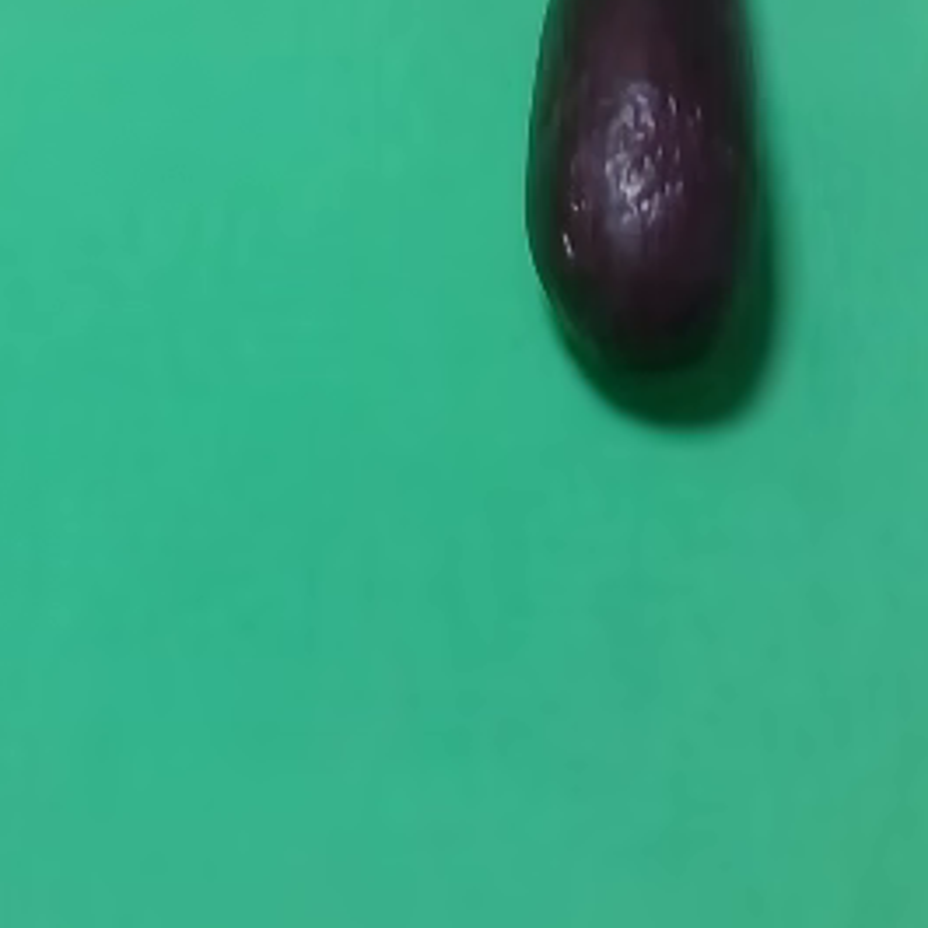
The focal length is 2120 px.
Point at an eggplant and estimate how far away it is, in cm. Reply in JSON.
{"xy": [646, 152], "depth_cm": 39.0}
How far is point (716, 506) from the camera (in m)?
0.394
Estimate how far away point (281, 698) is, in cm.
37.5
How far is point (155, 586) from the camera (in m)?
0.388
